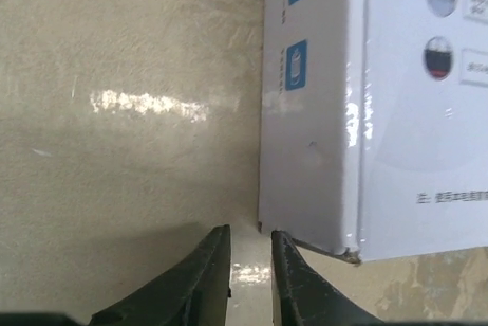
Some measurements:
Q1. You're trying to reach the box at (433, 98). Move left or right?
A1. right

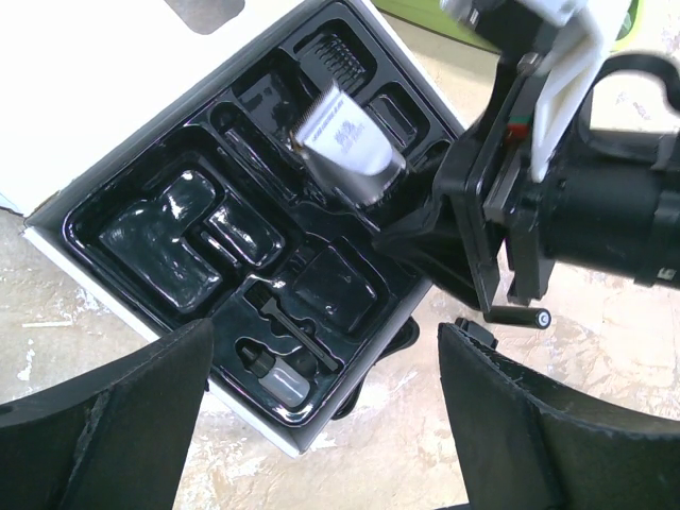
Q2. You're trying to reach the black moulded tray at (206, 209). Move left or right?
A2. left

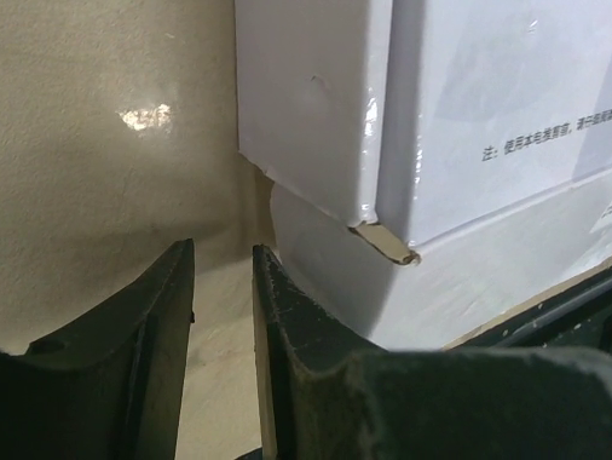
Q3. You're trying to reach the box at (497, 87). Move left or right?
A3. right

